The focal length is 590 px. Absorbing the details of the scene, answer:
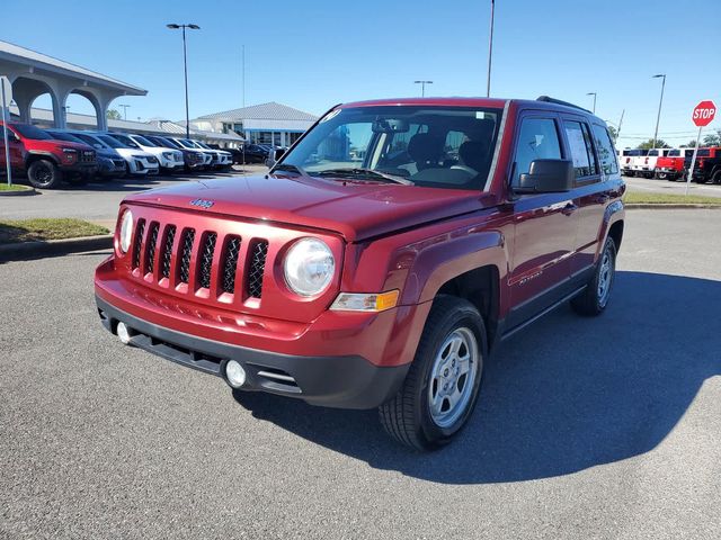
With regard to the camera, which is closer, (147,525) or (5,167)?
(147,525)

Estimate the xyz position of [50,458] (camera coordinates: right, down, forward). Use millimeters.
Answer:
(-1525, 927, 2879)

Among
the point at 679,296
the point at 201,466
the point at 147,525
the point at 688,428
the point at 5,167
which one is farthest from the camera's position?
the point at 5,167

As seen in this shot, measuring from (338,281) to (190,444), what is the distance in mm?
1309

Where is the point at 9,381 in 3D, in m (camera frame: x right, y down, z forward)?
(-2.21, 0.71, 3.69)

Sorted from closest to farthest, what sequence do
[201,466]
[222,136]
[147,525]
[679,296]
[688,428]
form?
[147,525], [201,466], [688,428], [679,296], [222,136]

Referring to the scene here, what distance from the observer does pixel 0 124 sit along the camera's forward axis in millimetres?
16172

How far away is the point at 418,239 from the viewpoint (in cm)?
275

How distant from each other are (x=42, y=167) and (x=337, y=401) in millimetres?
15989

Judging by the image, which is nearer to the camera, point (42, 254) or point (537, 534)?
point (537, 534)

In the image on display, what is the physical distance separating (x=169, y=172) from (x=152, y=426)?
2168 cm

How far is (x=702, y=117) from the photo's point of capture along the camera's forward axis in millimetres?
19828

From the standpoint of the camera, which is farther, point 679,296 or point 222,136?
point 222,136

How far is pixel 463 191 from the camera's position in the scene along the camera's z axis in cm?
341

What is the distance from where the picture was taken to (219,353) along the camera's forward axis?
266 centimetres

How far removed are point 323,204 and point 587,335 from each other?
3.39 m

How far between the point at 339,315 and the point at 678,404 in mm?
2661

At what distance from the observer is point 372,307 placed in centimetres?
254

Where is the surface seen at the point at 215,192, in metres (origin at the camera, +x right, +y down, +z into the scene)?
(-0.78, -0.41, 3.14)

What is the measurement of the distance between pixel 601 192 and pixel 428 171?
2329 mm

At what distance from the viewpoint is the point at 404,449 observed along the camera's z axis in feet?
10.3

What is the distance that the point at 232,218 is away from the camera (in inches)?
109

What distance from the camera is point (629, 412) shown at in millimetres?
3715
